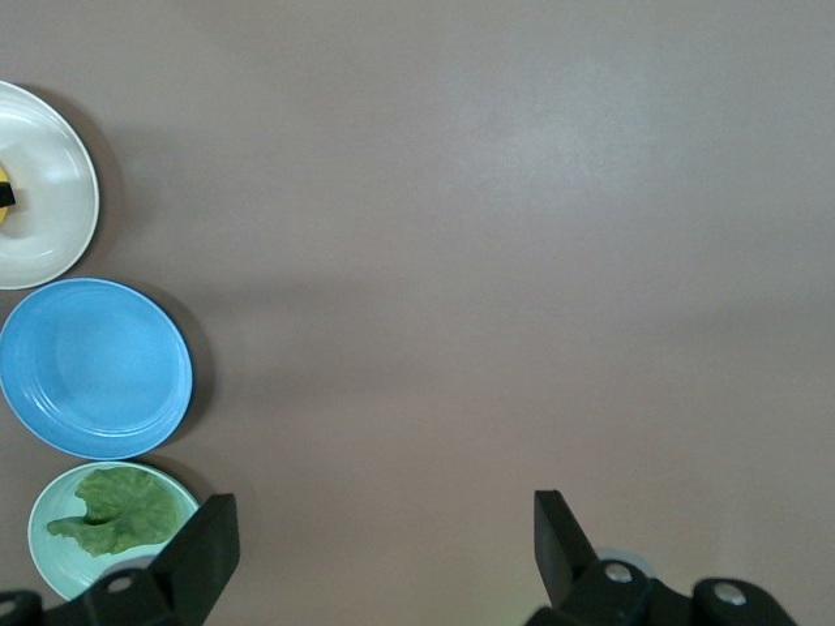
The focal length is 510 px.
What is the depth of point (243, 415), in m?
0.561
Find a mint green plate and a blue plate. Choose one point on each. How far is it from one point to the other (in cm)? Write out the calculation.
Mint green plate: at (65, 566), depth ≈ 57.5 cm
Blue plate: at (94, 359), depth ≈ 53.9 cm
Gap across the image ≈ 24.8 cm
Depth gap = 57.5 - 53.9 = 3.6 cm
Total distance = sqrt(gap across the image^2 + depth gap^2) = sqrt(24.8^2 + 3.6^2) = 25.1 cm
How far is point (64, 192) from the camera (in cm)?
50.0
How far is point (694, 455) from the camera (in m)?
0.586
